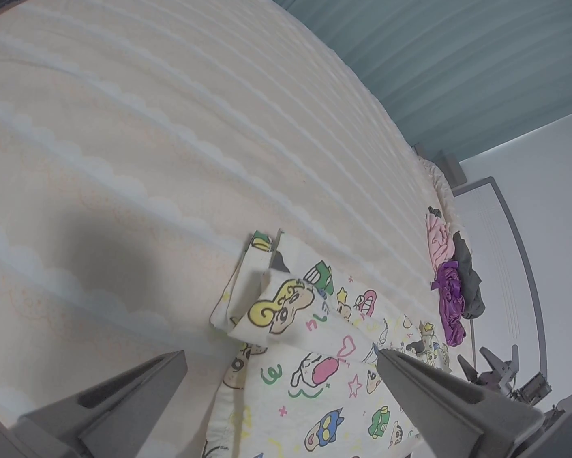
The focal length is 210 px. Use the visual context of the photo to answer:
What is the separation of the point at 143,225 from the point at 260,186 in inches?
4.64

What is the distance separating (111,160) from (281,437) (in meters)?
0.236

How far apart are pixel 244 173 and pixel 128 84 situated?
0.149 metres

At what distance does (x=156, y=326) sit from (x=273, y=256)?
9.4cm

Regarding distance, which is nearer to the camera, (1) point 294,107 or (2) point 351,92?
(1) point 294,107

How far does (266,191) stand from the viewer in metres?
0.217

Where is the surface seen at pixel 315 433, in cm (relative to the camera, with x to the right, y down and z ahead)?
(2.7, 16.9, 12.7)

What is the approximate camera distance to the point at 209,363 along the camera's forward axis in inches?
4.69

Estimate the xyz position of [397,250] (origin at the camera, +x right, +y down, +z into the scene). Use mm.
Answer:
(233, 40, 411)

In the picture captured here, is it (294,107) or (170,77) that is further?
(294,107)

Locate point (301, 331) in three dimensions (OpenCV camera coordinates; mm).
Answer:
(12, 75, 145)

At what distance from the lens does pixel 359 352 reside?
6.75 inches

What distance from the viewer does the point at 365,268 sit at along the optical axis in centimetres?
29.4

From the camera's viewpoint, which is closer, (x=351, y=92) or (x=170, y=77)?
(x=170, y=77)

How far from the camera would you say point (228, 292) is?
147 millimetres

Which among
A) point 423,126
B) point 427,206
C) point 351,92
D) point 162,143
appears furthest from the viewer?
point 423,126

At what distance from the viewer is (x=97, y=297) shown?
0.303 feet

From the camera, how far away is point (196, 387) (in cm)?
10.7

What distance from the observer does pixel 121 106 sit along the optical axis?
143 mm

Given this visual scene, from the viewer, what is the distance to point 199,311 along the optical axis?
0.130 metres

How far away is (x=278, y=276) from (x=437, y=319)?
1.998 feet

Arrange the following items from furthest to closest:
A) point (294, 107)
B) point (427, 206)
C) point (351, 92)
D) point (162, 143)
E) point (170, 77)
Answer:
1. point (427, 206)
2. point (351, 92)
3. point (294, 107)
4. point (170, 77)
5. point (162, 143)

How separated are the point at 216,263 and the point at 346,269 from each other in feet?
0.557
